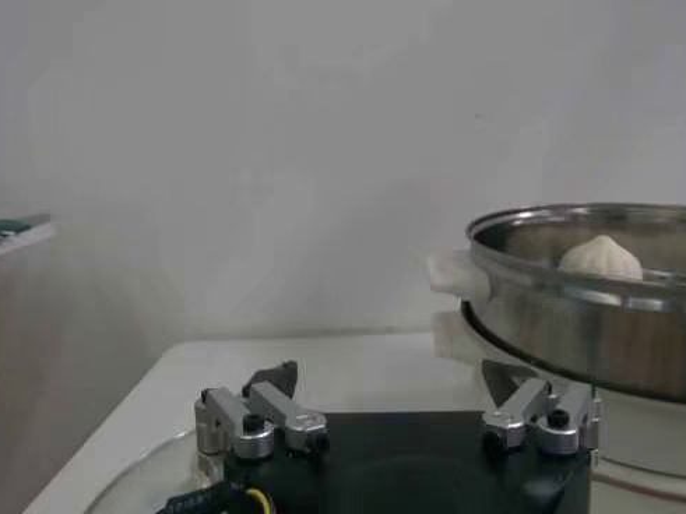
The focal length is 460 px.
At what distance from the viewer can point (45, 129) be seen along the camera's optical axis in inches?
26.33

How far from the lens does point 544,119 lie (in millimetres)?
630

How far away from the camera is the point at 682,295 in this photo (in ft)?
0.787

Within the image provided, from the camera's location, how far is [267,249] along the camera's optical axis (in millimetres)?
700

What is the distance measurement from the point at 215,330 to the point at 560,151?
58.7 cm

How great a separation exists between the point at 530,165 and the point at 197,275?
1.714 feet

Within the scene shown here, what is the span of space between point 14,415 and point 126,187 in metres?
0.454

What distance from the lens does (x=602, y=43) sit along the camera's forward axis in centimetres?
60.1

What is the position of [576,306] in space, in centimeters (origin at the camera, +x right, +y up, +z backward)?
(14.4, -3.1, -27.5)

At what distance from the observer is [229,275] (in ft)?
2.343

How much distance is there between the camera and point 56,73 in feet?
2.124

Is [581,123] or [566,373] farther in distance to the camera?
[581,123]

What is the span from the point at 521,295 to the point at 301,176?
42.8cm

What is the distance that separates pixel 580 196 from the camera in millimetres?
656

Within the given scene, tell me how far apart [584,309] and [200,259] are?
570 mm

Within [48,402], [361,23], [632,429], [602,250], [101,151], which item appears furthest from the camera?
[48,402]

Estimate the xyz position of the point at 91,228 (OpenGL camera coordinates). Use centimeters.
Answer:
(-37.6, 4.3, -70.5)

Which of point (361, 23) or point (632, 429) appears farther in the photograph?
point (361, 23)

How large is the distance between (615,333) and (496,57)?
472 mm

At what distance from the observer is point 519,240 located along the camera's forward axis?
474mm

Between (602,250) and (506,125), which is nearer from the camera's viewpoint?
(602,250)

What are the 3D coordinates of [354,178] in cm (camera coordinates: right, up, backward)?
(1.7, 11.3, -66.4)

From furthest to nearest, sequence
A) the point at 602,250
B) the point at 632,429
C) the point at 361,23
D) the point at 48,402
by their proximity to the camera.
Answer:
the point at 48,402
the point at 361,23
the point at 602,250
the point at 632,429
